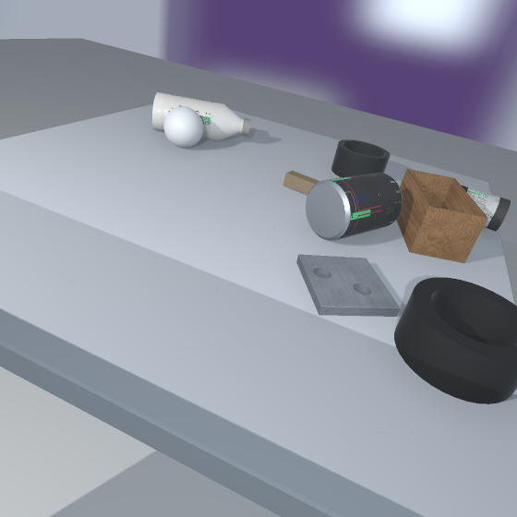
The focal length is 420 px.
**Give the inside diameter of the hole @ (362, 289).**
0.8 inches

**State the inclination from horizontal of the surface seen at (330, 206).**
90°

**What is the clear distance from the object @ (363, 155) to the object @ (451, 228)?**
3.6 inches

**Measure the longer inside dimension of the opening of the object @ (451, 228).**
5.1 inches

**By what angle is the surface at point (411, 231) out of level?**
90°

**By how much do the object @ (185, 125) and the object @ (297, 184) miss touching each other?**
6.7 inches

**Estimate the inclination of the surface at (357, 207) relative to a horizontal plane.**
60°

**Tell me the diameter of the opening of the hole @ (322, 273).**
0.8 inches

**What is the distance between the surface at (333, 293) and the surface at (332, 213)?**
4.9 inches

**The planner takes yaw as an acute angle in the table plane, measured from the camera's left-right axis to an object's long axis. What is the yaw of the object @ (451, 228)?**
84°

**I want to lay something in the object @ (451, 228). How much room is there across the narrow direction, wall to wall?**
2.7 inches

